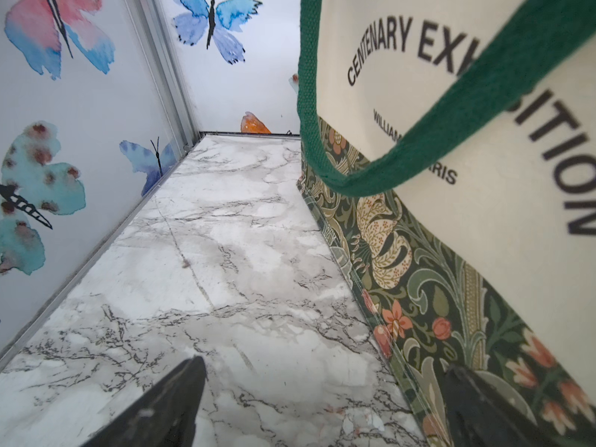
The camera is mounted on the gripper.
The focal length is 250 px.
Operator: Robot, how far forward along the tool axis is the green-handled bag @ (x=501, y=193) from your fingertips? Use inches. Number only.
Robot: 0.9
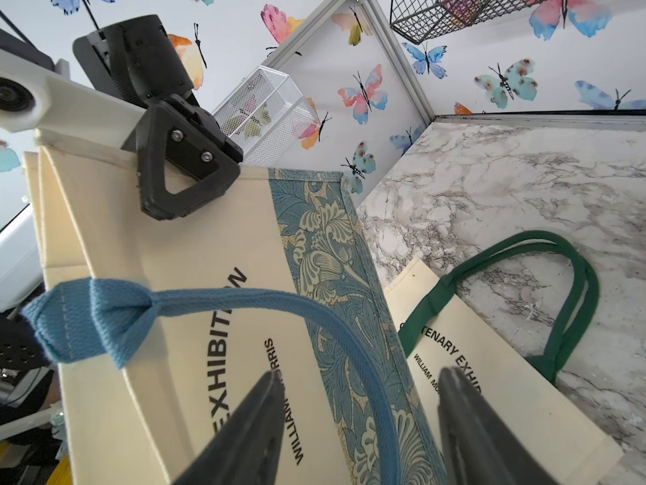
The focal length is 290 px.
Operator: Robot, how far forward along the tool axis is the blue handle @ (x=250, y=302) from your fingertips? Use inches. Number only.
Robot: 2.5
